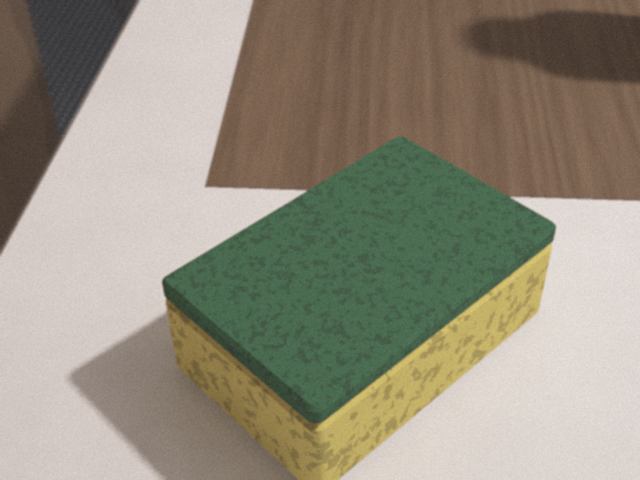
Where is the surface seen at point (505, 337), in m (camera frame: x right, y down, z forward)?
(0.051, 0.027, 0.253)

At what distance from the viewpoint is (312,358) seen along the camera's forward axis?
8.18 inches

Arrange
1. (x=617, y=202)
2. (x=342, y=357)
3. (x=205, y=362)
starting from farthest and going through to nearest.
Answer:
(x=617, y=202) → (x=205, y=362) → (x=342, y=357)

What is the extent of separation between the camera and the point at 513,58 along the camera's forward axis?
1.204 feet

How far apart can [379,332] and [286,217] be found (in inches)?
1.87

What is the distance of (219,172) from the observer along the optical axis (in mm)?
315

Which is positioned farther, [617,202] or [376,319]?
[617,202]

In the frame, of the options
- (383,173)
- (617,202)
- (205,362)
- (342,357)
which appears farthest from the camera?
(617,202)

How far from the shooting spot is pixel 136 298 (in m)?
0.271

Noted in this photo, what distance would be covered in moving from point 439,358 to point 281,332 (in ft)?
0.139

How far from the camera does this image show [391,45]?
1.233 ft

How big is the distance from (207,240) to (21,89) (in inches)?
20.90

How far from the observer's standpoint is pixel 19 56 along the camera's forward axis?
0.751m

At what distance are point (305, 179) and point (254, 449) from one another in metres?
0.110

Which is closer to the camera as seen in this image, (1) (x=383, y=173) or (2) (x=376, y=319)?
(2) (x=376, y=319)

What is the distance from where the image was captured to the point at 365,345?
210mm

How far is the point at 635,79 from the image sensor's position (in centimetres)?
35.4

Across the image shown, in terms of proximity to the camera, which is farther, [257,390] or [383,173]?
[383,173]

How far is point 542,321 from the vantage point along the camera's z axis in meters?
0.262

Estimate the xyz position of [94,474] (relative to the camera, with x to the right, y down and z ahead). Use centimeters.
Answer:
(-5.6, 5.8, 22.6)

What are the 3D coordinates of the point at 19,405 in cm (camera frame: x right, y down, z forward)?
(-8.0, 4.4, 24.2)

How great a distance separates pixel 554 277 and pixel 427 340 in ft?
0.235
